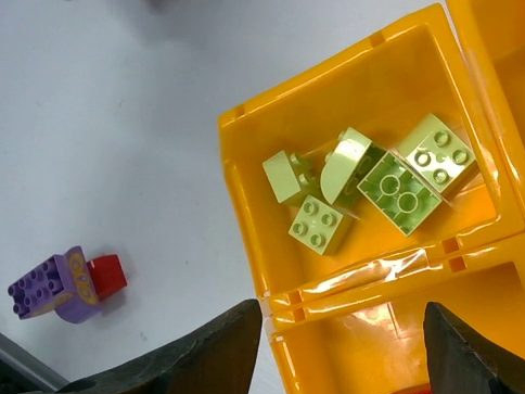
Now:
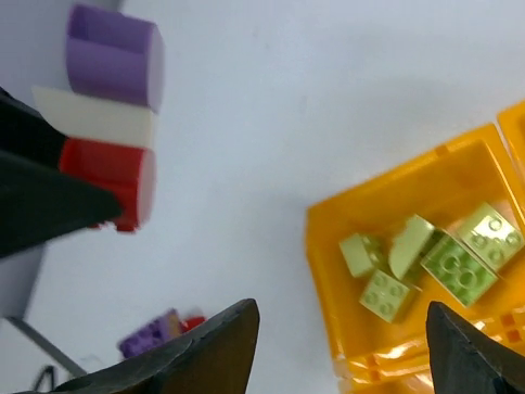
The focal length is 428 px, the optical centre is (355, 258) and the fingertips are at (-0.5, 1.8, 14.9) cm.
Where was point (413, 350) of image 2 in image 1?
[345, 282]
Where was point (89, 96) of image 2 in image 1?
out of view
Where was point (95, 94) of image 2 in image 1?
out of view
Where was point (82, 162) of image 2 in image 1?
out of view
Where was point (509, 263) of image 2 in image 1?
[456, 182]
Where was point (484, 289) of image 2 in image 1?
[427, 214]
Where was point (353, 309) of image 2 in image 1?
[278, 239]
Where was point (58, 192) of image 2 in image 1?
out of view
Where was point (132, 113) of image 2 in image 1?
out of view
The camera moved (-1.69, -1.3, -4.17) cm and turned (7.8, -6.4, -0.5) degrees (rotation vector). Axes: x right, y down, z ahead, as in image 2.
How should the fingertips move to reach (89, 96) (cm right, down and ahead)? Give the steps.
Match in image 1: out of view, so can't triangulate
Depth by eye ≈ 18.4 cm
Right of the camera ≈ -11.6 cm
Down from the camera ≈ -7.1 cm
From the fingertips = (right, down, depth) - fingertips = (-11.6, -7.1, 18.4) - (-0.5, 1.8, 14.9) = (-11.1, -8.9, 3.5) cm
Would closing now pinch that exact spot? no
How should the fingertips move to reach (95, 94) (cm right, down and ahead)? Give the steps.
Match in image 1: out of view, so can't triangulate
Depth by eye ≈ 18.4 cm
Right of the camera = (x - centre x) · depth / focal length = (95 - 355) · 18.4 / 428 = -11.2 cm
Down from the camera = (y - centre y) · depth / focal length = (94 - 258) · 18.4 / 428 = -7.1 cm
From the fingertips = (right, down, depth) - fingertips = (-11.2, -7.1, 18.4) - (-0.5, 1.8, 14.9) = (-10.7, -8.9, 3.5) cm
Would closing now pinch that exact spot? no
